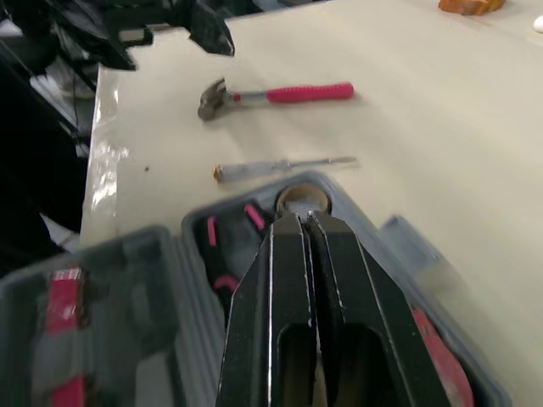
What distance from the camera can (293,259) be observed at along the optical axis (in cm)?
6.9

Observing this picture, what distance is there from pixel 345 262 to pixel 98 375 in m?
0.18

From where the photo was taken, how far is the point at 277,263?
0.07 m

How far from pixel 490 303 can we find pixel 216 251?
18.1cm

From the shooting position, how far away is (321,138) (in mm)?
345

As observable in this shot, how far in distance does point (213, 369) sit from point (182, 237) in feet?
0.32

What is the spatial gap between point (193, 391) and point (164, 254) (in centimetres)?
9.5

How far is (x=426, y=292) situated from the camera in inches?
7.87

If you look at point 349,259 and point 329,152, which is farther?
point 329,152

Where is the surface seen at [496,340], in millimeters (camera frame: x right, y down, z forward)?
(130, 79, 190)

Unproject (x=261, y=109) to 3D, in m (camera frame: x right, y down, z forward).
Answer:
(-0.012, -0.110, 0.388)

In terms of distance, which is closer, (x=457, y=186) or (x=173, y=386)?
(x=173, y=386)

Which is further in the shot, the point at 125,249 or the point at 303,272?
the point at 125,249

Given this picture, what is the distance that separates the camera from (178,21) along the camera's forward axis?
0.837 feet

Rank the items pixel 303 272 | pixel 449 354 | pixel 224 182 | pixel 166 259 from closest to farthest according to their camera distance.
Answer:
pixel 303 272 < pixel 449 354 < pixel 166 259 < pixel 224 182

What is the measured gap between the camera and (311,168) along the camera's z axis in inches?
12.08

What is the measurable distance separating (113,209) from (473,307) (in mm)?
290

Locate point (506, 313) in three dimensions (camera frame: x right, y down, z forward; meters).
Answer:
(0.147, 0.069, 0.206)

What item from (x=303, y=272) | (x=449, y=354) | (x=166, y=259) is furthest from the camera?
(x=166, y=259)

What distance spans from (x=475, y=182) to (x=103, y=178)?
0.35m

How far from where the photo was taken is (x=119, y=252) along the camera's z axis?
0.24 metres

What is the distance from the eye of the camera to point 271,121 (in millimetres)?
369

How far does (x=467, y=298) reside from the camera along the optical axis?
0.678 feet
